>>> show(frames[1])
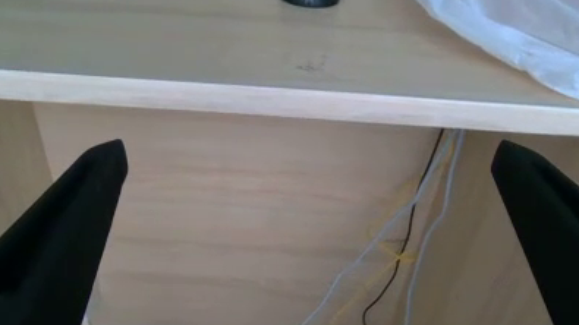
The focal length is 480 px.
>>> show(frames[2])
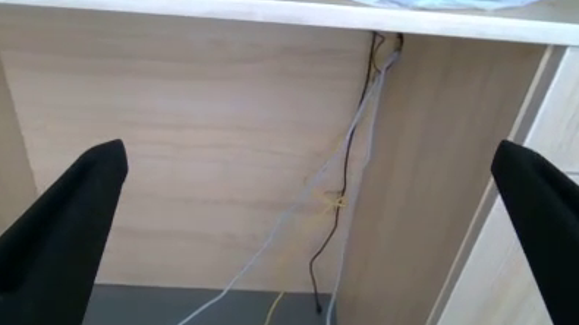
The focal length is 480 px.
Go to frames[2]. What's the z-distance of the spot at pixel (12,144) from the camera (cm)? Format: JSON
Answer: {"estimate_cm": 91.2}
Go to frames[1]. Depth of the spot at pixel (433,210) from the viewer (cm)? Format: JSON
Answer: {"estimate_cm": 84.0}
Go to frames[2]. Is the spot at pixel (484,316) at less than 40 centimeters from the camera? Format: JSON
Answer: {"estimate": false}
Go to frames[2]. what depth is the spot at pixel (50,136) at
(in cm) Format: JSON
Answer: {"estimate_cm": 95.2}
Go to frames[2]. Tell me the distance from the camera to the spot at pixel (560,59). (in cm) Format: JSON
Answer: {"estimate_cm": 40.5}
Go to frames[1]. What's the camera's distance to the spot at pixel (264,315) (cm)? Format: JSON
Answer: {"estimate_cm": 107.5}
